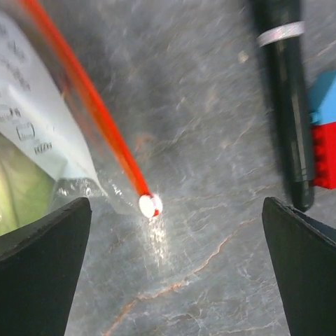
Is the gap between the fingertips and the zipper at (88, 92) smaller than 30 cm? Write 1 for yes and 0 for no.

1

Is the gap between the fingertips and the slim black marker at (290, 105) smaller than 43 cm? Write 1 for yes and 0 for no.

1

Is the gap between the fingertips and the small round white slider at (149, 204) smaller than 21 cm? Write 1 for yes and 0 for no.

1

